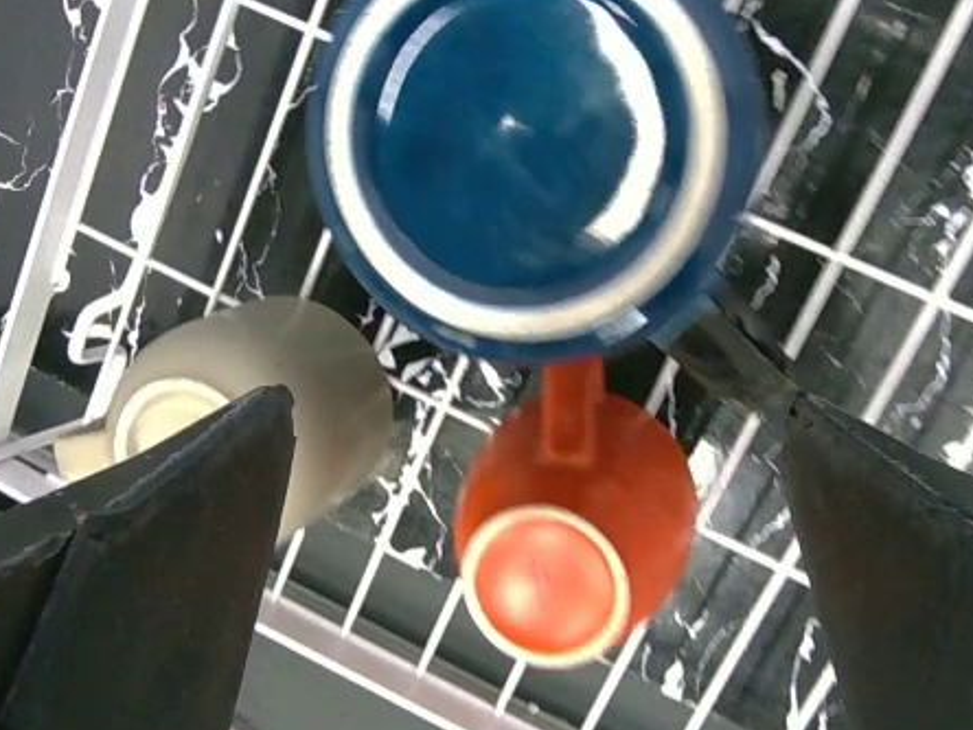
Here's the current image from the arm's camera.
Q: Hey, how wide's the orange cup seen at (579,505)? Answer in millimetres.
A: My estimate is 69 millimetres.
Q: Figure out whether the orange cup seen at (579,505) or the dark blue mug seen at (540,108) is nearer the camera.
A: Going with the dark blue mug.
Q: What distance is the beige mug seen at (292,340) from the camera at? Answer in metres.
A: It's about 0.223 metres away.
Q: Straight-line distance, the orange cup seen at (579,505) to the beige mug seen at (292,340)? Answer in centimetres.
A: Just about 8.7 centimetres.
